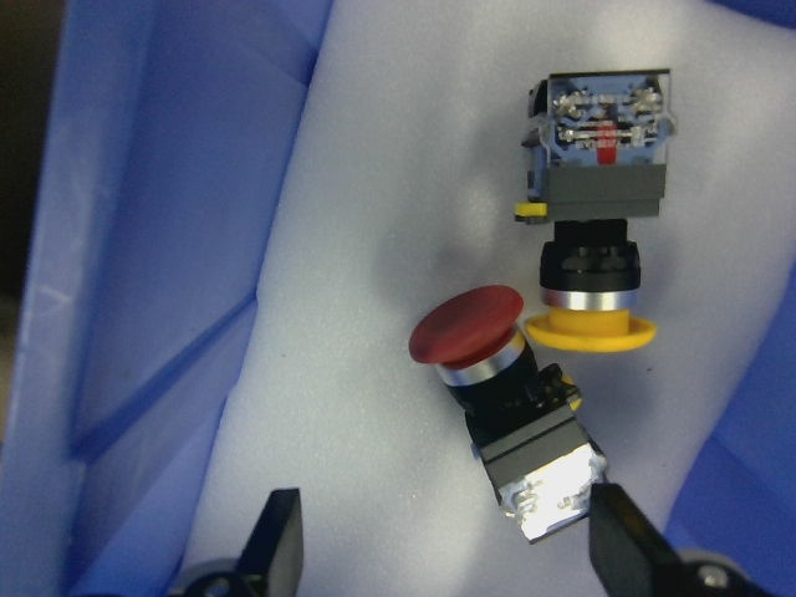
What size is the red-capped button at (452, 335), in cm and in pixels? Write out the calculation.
True size: about 3.9 cm
Edges: (411, 356), (523, 301)
Size in the image = sqrt((523 - 411)^2 + (356 - 301)^2) = 125 px
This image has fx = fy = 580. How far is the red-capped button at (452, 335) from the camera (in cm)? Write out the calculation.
Distance = focal length * true size / size in the image = 580 * 3.9 / 125 = 18.1 cm
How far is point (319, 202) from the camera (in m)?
0.192
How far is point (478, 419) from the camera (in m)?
0.183
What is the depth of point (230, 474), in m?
0.215
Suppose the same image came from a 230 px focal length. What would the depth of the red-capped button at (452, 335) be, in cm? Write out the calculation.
Distance = focal length * true size / size in the image = 230 * 3.9 / 125 = 7.2 cm
